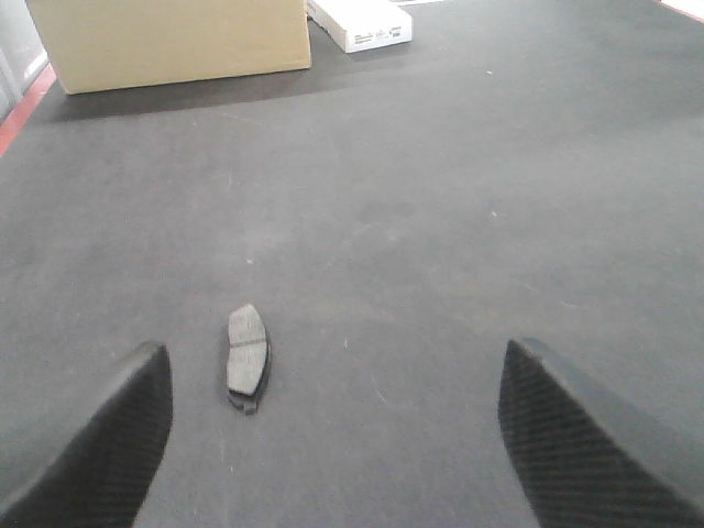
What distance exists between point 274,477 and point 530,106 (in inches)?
25.83

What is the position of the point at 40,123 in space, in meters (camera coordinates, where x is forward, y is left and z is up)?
(0.915, 0.499, 0.194)

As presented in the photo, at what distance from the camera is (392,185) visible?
0.676 m

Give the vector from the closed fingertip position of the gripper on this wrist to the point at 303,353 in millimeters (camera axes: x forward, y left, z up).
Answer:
(352, 32, -69)

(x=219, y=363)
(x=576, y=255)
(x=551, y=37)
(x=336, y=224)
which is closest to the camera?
(x=219, y=363)

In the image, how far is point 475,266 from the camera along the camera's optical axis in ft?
1.779

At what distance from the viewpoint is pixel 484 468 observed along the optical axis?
1.244ft

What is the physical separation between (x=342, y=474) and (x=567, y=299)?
25.8 cm

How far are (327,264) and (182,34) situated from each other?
0.603 m

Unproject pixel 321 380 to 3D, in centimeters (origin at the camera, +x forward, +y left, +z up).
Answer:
(44.8, 1.4, -11.5)

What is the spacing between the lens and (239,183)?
0.715m

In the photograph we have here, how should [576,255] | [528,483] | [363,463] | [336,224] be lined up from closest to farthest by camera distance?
[528,483]
[363,463]
[576,255]
[336,224]

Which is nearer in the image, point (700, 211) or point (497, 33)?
point (700, 211)

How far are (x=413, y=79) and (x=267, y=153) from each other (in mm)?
315

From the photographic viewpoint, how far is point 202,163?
76.6 cm

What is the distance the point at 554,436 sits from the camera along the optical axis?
9.6 centimetres

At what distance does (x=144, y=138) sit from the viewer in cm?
84.2

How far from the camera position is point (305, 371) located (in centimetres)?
45.7

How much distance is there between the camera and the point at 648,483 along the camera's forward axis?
6.9 cm

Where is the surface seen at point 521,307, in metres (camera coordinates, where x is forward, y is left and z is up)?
(0.494, -0.165, -0.061)

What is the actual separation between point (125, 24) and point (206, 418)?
76.0 cm

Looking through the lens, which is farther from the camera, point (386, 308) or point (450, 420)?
point (386, 308)

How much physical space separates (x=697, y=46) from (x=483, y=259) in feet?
2.321

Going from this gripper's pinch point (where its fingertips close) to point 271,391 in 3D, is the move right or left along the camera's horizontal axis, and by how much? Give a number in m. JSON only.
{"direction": "left", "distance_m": 0.056}

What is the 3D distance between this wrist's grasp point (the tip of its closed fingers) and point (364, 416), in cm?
31.7

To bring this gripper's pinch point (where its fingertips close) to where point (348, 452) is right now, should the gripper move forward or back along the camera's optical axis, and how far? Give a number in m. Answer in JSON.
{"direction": "forward", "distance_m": 0.276}

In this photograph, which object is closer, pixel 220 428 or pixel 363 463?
pixel 363 463
